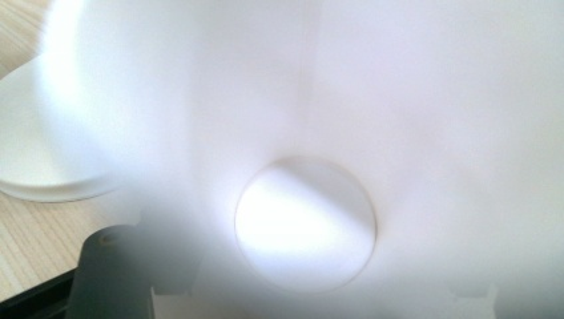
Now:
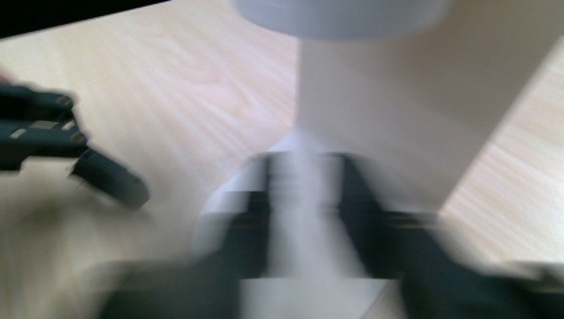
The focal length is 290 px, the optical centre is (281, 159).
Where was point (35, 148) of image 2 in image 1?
moved
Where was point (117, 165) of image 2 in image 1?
moved
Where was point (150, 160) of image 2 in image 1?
out of view
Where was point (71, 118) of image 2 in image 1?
moved
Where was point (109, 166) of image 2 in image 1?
moved
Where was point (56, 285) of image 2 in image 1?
out of view
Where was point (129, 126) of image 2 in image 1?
out of view
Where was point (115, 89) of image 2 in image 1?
out of view
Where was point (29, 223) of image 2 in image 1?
out of view
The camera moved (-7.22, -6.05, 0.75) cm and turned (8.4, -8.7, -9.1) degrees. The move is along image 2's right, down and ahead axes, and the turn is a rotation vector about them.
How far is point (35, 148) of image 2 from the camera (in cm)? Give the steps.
Same point in image 1: it moved, so can't triangulate
Depth ≈ 13.7 cm
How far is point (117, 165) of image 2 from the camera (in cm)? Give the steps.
Same point in image 1: it moved, so can't triangulate
Depth ≈ 15.7 cm
